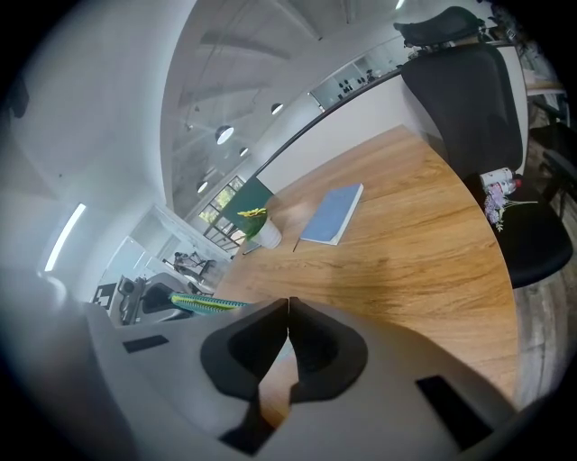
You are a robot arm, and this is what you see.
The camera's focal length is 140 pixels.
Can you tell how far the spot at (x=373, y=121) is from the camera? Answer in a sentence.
It's 0.46 m away.
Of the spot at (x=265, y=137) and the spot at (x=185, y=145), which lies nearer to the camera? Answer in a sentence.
The spot at (x=185, y=145) is nearer the lens.
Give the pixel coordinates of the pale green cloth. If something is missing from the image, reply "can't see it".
can't see it
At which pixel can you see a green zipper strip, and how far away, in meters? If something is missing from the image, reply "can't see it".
(x=204, y=304), 0.12 m
